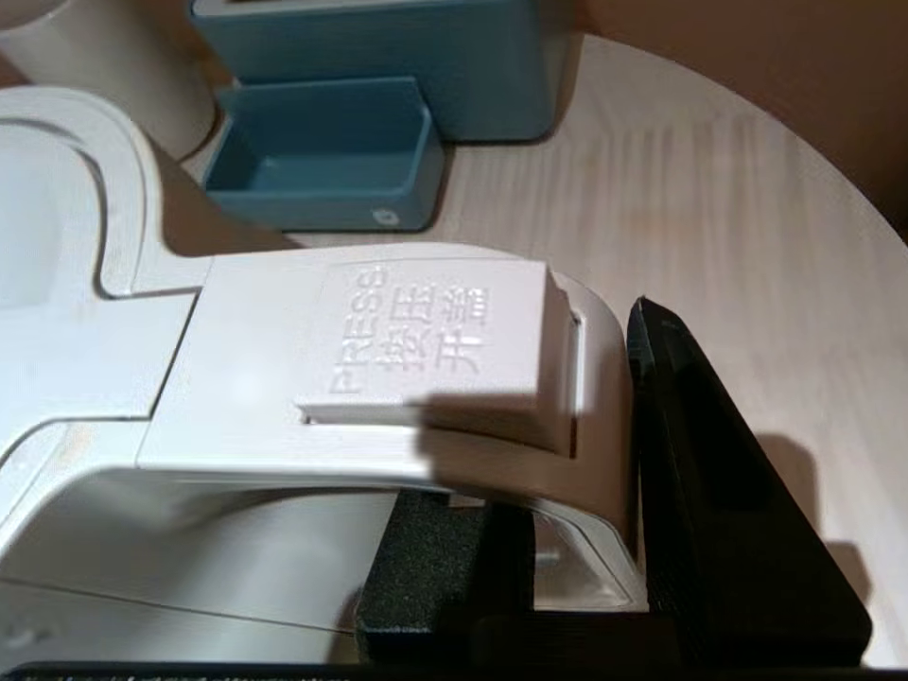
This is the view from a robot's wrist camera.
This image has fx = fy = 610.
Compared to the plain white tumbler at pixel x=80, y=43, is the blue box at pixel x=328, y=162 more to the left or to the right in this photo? Right
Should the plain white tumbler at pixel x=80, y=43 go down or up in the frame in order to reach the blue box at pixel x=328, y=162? Down
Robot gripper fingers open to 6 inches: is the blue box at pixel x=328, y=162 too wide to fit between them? No
